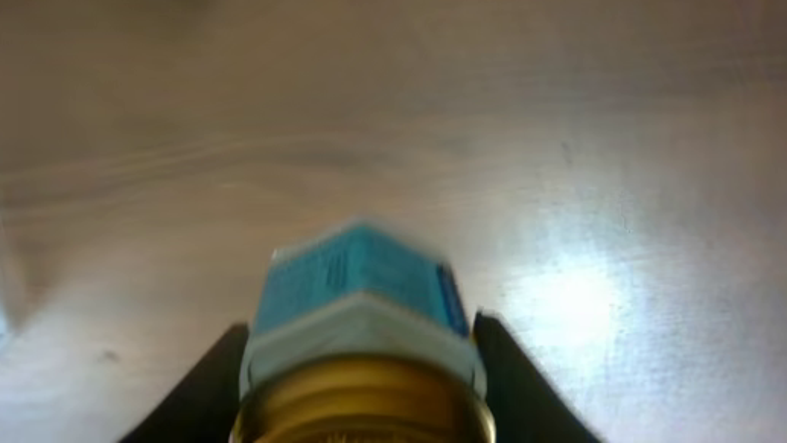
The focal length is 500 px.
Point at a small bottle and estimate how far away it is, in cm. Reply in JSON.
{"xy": [363, 372], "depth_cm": 7.1}
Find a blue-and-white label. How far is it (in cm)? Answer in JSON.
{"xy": [360, 261], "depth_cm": 9.1}
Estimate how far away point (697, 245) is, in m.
0.237
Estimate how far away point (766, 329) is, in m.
0.248
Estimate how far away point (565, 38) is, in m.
0.213
